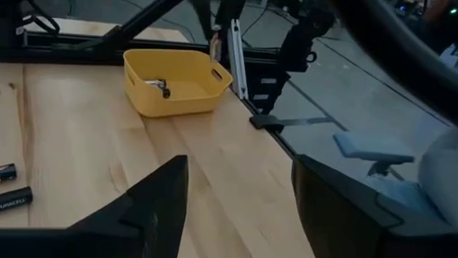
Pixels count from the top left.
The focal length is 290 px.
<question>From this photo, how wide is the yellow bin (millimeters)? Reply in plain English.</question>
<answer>160 millimetres, roughly.</answer>
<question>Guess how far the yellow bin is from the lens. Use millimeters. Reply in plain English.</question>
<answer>Its depth is about 514 millimetres.</answer>
